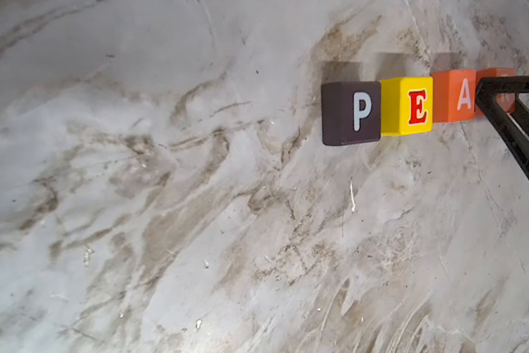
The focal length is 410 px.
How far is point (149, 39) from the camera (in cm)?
15.8
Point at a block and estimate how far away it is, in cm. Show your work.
Position in the image: (351, 100)
Edges: (321, 113), (382, 113)
Apparent size = 382 - 321 = 61 px
True size: about 3.3 cm
Depth = focal length * true size / apparent size = 410 * 3.3 / 61 = 22.2 cm
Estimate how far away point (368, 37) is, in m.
0.225
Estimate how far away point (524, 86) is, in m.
0.257
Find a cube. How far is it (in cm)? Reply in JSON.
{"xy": [453, 108], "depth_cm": 25.8}
